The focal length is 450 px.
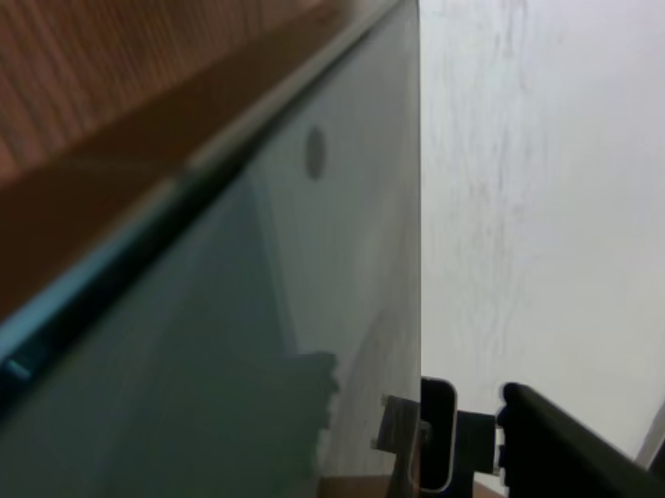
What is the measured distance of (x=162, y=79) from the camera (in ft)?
0.98

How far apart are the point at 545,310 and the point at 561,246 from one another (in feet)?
0.36

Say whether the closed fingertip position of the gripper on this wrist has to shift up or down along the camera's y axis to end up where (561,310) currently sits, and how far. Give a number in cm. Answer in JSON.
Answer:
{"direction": "down", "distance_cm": 4.2}

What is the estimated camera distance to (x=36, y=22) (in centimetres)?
24.1

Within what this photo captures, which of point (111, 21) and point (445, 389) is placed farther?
point (111, 21)

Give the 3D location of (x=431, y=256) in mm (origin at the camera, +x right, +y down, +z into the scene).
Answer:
(136, 10, 609)

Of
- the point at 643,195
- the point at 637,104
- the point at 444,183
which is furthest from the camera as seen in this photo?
the point at 444,183

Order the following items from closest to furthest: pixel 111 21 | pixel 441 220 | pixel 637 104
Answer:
pixel 111 21 → pixel 637 104 → pixel 441 220

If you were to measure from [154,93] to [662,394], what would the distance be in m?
0.64

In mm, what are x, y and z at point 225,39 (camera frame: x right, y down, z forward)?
(-76, -150, 326)

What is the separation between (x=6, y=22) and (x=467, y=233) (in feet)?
1.50

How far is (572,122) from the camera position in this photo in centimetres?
38.5

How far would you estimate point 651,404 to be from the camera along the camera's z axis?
55.1 centimetres

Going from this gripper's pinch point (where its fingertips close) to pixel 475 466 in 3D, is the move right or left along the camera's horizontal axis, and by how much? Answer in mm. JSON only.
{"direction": "right", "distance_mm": 52}

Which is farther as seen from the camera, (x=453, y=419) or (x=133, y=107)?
(x=133, y=107)

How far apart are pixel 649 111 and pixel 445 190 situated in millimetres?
218

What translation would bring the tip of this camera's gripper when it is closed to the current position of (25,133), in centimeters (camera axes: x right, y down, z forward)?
(-17.0, -9.6, 15.6)

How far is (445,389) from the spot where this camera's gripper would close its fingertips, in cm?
9.7

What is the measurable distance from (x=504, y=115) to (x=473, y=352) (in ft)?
1.33

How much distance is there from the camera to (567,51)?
353 millimetres

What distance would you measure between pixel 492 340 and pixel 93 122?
57.2 cm

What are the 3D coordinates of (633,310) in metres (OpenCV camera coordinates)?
(0.334, 0.068, 0.474)

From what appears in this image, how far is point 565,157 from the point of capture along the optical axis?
0.41m

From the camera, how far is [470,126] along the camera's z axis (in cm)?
44.8

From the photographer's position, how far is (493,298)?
1.933 ft

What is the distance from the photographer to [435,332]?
2.364 feet

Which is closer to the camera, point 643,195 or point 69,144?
point 69,144
